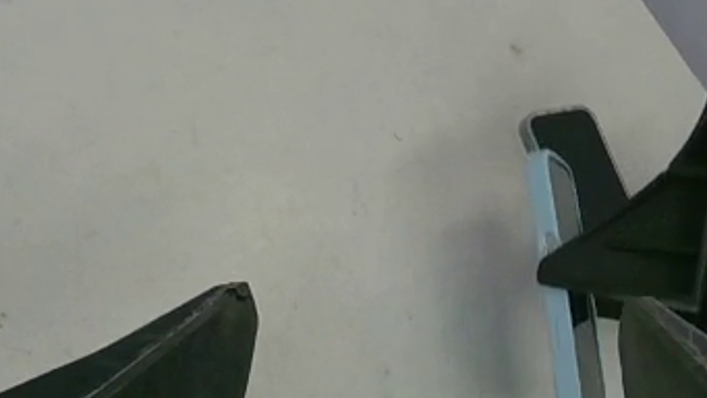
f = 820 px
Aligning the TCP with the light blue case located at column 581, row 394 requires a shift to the right.
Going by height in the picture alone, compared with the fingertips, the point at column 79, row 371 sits lower.
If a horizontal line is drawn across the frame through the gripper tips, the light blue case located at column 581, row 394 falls below it.
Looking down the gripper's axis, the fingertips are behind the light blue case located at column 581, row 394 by 9.8 centimeters.
